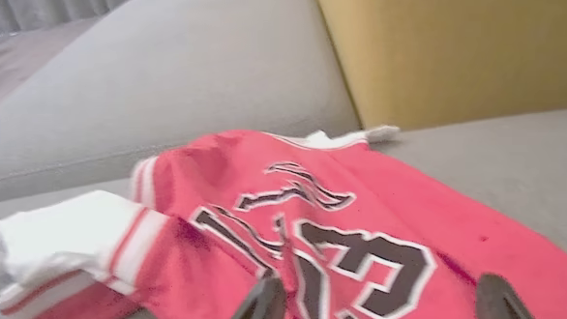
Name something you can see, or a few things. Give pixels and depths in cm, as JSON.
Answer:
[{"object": "jersey", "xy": [373, 273], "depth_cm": 21.9}]

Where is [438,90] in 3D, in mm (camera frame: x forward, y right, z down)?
(517, 167, -76)

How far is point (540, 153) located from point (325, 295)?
9.02 inches

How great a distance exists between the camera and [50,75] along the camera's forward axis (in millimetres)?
865

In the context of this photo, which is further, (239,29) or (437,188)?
(239,29)

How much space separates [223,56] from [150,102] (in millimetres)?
153

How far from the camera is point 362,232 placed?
249 millimetres

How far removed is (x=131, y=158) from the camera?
23.92 inches

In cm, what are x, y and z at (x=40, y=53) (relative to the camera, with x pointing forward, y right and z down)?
(298.6, -129.1, -54.6)

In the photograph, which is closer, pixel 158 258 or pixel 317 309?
pixel 317 309

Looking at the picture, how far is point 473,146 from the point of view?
14.69 inches

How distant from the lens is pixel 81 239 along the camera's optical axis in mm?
261

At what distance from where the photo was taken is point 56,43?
3.159 metres

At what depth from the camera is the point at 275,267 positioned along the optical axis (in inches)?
9.31

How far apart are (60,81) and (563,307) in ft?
2.598

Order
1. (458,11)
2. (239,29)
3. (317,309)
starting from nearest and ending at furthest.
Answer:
(317,309)
(458,11)
(239,29)

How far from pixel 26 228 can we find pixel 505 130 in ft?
1.158

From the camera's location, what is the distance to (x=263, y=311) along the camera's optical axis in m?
0.094
